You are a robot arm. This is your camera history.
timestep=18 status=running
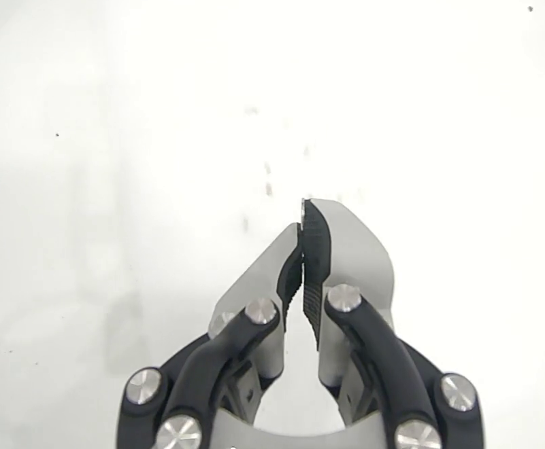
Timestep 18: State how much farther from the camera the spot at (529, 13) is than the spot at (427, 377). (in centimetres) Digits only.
15.1

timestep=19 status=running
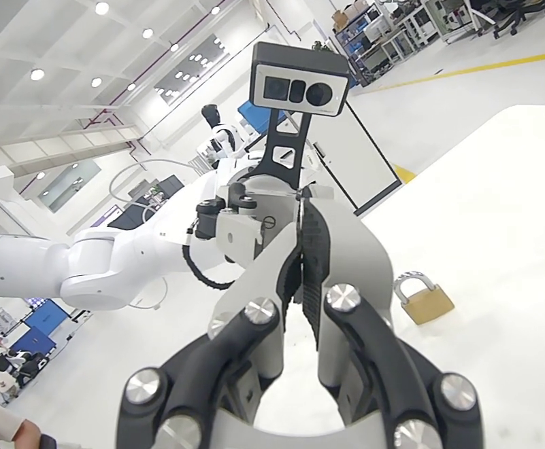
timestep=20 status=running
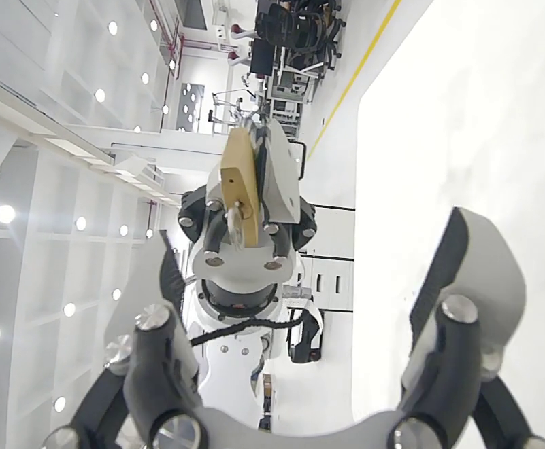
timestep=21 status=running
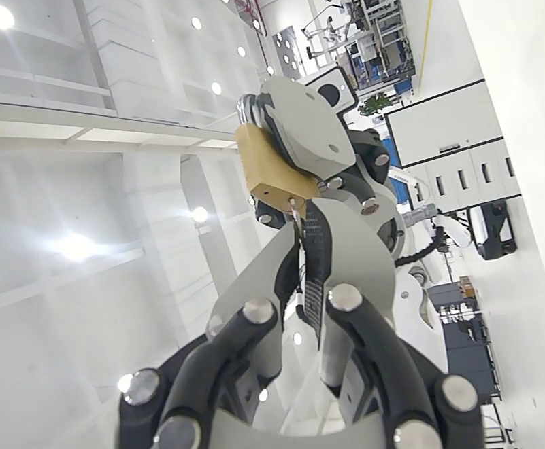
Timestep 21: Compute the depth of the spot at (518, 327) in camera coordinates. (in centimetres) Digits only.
339.8

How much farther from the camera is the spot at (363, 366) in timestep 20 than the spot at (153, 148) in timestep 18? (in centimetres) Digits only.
34.1

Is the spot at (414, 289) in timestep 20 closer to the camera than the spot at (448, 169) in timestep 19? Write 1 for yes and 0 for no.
1

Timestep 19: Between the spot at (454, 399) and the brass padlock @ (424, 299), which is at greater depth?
brass padlock @ (424, 299)

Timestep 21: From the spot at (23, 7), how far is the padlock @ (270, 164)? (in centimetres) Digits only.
486.0

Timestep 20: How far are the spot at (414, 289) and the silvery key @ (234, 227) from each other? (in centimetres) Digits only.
28.4

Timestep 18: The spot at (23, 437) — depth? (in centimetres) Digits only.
15.6

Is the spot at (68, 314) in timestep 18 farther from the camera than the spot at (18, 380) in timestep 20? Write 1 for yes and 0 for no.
0

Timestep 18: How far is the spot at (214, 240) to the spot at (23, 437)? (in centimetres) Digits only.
13.7

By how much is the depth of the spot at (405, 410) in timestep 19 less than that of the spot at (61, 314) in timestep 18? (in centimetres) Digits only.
10.4

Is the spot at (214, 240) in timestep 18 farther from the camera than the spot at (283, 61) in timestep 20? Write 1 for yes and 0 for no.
0

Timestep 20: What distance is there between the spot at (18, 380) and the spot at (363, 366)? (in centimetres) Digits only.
467.5

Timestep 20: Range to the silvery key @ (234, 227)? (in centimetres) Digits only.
16.3

